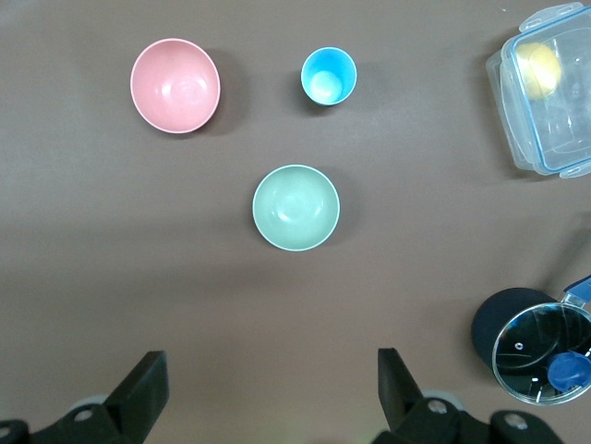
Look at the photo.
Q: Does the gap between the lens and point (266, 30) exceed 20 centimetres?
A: Yes
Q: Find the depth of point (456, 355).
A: Around 64.0 centimetres
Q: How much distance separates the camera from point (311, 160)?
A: Around 59.4 centimetres
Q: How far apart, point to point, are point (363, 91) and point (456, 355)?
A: Around 49.0 centimetres
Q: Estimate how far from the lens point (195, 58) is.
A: Around 54.8 centimetres
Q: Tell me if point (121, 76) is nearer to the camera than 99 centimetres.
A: Yes
